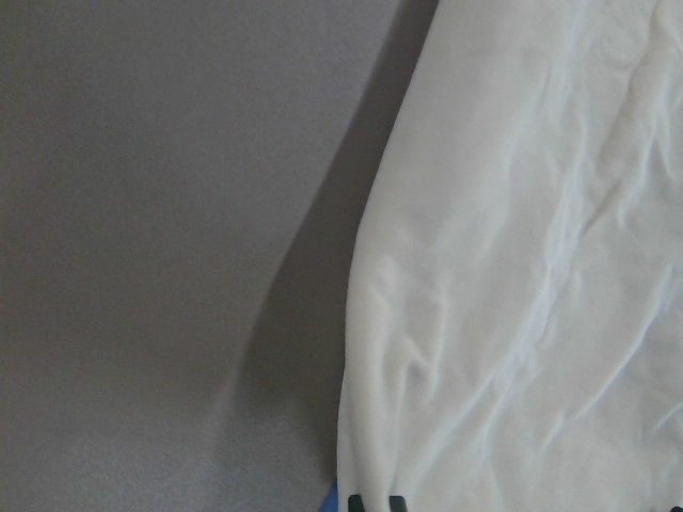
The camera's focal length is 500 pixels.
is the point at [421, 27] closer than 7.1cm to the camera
no
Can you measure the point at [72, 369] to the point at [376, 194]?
10.1cm
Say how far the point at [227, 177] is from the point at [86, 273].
4.6cm
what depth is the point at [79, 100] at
12.6cm
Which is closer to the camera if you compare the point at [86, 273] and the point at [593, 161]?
the point at [86, 273]
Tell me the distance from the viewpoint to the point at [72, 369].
13.4cm
